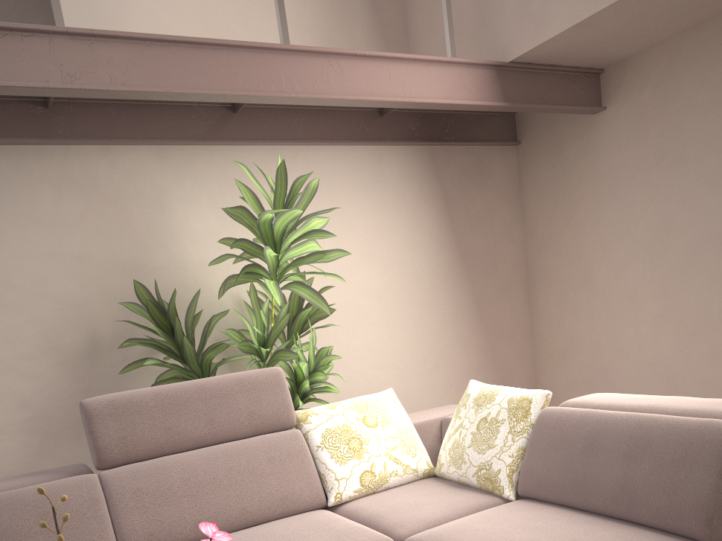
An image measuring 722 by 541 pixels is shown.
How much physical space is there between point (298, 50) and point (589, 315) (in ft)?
7.41

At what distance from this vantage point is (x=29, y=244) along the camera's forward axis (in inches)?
126

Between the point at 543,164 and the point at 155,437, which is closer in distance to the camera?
the point at 155,437

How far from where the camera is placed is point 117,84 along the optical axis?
2793mm

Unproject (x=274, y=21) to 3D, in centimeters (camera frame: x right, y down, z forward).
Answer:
(-45, -127, 405)

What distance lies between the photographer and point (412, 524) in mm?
2187

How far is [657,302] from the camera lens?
147 inches

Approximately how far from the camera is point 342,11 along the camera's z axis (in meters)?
4.26

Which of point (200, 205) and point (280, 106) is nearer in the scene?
point (200, 205)

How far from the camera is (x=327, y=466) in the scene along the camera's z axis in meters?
2.58

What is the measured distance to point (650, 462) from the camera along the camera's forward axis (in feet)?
6.28

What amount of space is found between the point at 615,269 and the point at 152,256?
255 centimetres

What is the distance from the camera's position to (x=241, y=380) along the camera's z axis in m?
2.66

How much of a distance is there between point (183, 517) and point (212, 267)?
1.58m

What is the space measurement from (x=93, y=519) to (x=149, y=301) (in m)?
1.08

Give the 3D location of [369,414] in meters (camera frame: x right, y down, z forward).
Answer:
(0.03, 0.59, 2.78)

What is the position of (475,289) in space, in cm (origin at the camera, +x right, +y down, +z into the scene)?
(74, 12, 441)

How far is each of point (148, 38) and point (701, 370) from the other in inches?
118

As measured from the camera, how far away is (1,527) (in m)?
2.06

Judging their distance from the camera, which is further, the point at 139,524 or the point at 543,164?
the point at 543,164

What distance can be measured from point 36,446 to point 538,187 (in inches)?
129

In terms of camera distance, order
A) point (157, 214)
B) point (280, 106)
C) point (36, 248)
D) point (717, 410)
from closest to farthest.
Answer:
1. point (717, 410)
2. point (36, 248)
3. point (157, 214)
4. point (280, 106)

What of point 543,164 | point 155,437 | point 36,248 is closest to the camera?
point 155,437
